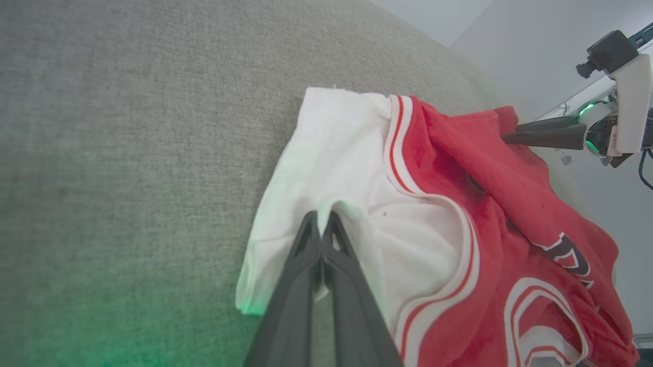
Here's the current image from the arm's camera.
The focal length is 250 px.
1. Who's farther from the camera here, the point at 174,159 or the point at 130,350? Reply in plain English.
Of the point at 174,159 and the point at 130,350, the one with the larger depth is the point at 174,159.
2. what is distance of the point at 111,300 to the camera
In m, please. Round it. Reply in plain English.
The point at 111,300 is at a depth of 0.07 m.
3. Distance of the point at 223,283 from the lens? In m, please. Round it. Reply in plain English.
The distance between the camera and the point at 223,283 comes out to 0.08 m.
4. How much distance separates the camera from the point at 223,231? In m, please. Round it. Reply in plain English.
As far as I can tell, the point at 223,231 is 0.09 m from the camera.
